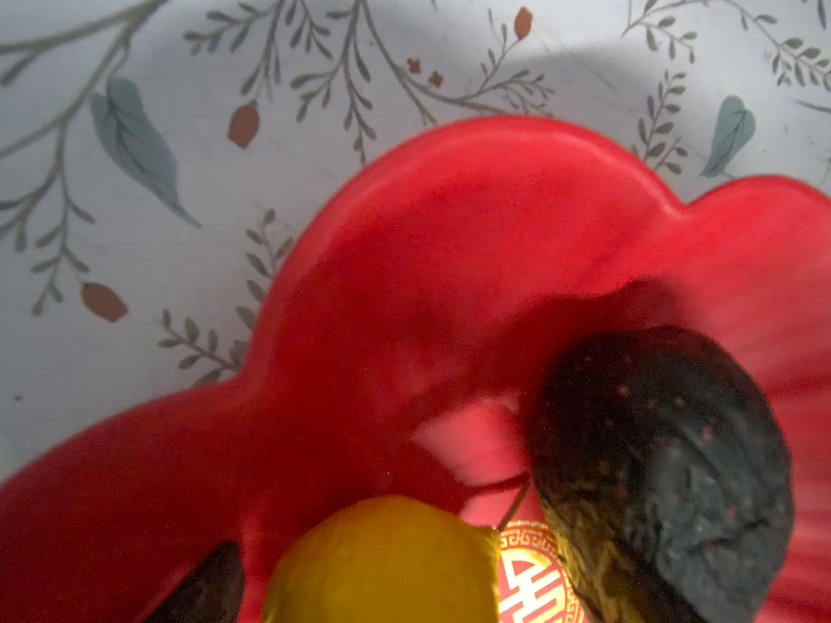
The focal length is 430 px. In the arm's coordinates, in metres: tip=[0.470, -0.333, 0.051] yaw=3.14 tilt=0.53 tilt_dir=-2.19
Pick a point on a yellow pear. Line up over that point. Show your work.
Yellow pear: pixel (382, 597)
Going straight down, the gripper lands at: (415, 568)
Error right in the image ≈ -0.011 m
Error up in the image ≈ 0.003 m
Image right, in the arm's axes = (cos(yaw), sin(yaw)) = (cos(3.14), sin(3.14)) = (-1.000, 0.002)
Image up, in the arm's axes = (-sin(yaw), cos(yaw)) = (-0.002, -1.000)
Move = error right · image right + error up · image up = -0.011 · (-1.000, 0.002) + 0.003 · (-0.002, -1.000) = (0.011, -0.003) m
Target = tip + move = (0.470, -0.333) + (0.011, -0.003) = (0.481, -0.336) m
Distance to move = √(0.011² + (-0.003)²) = 0.011 m
Lined up to begin with (within 0.02 m)? 0.011 < 0.02, so yes
